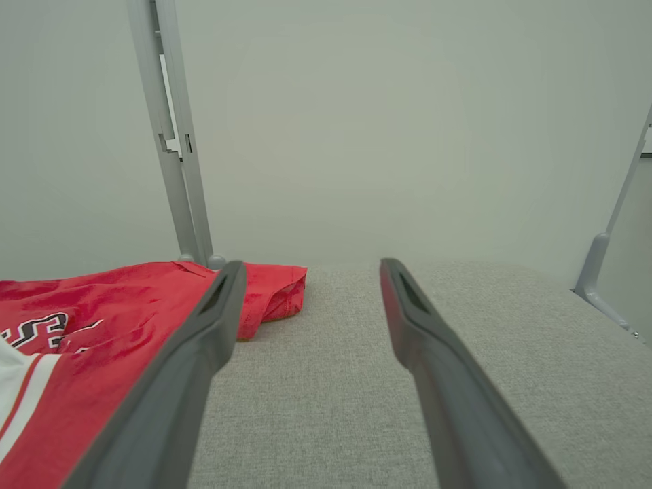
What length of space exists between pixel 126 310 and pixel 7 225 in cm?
64.5

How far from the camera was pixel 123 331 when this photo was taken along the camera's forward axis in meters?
0.263

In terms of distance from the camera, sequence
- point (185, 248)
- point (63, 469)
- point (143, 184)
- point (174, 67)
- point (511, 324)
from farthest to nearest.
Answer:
point (185, 248) > point (143, 184) > point (174, 67) > point (511, 324) > point (63, 469)

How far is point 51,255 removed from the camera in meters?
0.701

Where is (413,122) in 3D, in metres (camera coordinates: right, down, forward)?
(0.169, -0.237, 0.663)

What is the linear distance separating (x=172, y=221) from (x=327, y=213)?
334mm

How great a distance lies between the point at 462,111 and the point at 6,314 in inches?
29.23

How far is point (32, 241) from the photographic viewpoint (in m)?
0.682

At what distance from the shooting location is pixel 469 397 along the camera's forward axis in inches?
2.61

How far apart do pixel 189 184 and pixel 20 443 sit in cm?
55.0

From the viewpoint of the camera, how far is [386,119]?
0.654 metres

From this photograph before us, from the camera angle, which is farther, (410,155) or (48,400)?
(410,155)

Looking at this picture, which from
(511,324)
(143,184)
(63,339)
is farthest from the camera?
(143,184)

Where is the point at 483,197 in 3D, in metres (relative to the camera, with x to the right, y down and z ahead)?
(0.340, -0.101, 0.750)

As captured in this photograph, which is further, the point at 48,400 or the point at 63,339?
the point at 63,339

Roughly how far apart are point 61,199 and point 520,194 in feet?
3.209

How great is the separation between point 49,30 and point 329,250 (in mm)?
667

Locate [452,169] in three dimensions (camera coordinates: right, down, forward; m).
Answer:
(0.261, -0.155, 0.714)

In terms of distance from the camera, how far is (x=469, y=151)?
2.301ft

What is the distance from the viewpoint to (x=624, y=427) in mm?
237

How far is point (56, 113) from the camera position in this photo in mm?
585

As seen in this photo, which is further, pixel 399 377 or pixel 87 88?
pixel 87 88

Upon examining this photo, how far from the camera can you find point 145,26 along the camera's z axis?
1.797 feet
